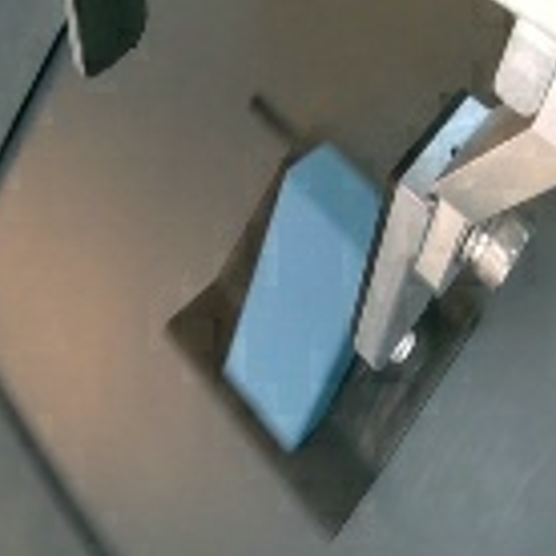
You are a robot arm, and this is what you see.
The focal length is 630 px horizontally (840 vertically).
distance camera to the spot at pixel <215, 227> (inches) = 14.6
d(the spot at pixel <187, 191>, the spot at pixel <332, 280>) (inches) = 5.6
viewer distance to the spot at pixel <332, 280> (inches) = 10.5
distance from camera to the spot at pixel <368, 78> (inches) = 13.8
